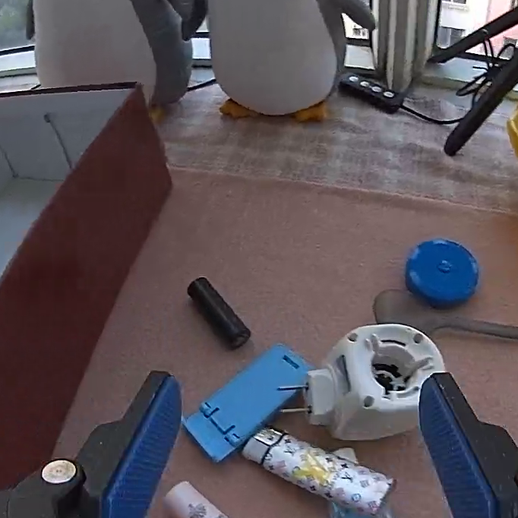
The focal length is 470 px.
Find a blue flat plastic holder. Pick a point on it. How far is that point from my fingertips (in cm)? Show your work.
Where the fingertips would meet: pixel (302, 388), depth ≈ 12.9 cm
Blue flat plastic holder: pixel (247, 400), depth ≈ 26.0 cm
Forward = object depth - fingertip depth = 26.0 - 12.9 = 13.1 cm
Right of the fingertips ≈ -3.0 cm
Down from the fingertips ≈ 4.5 cm
Straight-line distance = √(forward² + right² + down²) = √(13.1² + (-3.0)² + 4.5²) = 14.2 cm
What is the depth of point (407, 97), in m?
0.450
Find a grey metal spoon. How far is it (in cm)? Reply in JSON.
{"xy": [494, 328], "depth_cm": 28.0}
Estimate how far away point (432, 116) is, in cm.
42.4
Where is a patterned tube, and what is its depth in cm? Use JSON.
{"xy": [320, 472], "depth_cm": 21.8}
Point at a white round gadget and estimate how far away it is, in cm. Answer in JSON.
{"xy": [384, 381], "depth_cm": 23.2}
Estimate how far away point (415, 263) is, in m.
0.303
